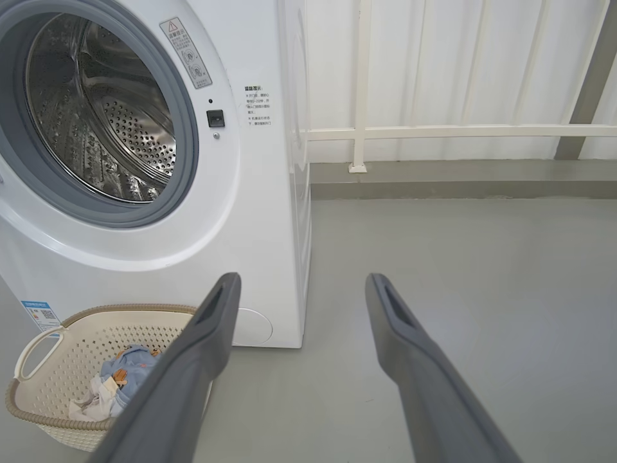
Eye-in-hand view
**Question:** Depth to pixel 88,299, please. I need it in cm. Use a full sentence.
**Answer:** From where the picture was taken, pixel 88,299 is about 57.0 centimetres away.

**Question:** What's the depth of pixel 54,400 in this frame in cm? Use a full sentence.
**Answer:** The depth of pixel 54,400 is 48.7 centimetres.

**Question:** Pixel 569,303 vs pixel 286,163: is the first one farther from the camera?
**Answer:** yes

**Question:** Check: pixel 209,119 nearer than 18 centimetres to camera?
**Answer:** no

